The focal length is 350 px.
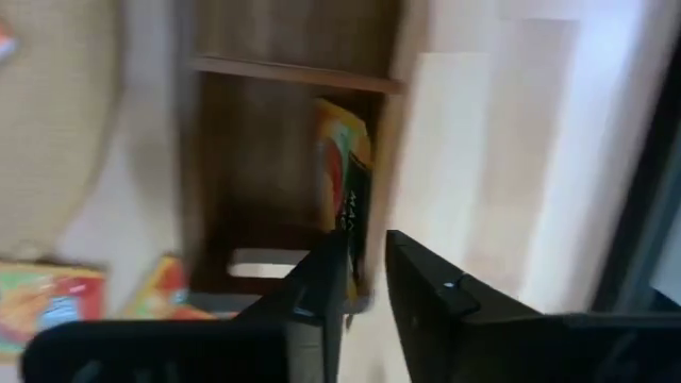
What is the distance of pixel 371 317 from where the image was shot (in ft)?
0.714

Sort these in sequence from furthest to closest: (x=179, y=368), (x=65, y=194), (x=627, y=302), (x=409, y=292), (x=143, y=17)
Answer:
(x=627, y=302) → (x=65, y=194) → (x=143, y=17) → (x=409, y=292) → (x=179, y=368)

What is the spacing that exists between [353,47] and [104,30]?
10.4 cm

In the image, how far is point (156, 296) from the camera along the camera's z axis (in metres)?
0.187

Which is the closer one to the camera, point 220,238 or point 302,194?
point 220,238

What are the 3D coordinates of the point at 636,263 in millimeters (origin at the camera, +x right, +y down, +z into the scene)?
(185, 44, 211)

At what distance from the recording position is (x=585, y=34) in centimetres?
17.0

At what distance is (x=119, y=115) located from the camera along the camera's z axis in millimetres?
155

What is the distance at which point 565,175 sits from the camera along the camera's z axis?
0.199 metres

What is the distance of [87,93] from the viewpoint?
0.491 ft

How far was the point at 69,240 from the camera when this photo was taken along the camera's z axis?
0.173 metres

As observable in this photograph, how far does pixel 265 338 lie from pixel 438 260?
5.9cm

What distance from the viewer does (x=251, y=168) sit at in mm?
167

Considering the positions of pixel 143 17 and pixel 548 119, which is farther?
pixel 548 119

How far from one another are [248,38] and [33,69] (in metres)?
0.090

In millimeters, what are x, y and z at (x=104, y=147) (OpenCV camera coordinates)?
(-107, -20, 159)

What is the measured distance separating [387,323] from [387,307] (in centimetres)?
1.3

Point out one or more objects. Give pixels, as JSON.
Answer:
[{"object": "orange tea sachet", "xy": [343, 202]}]
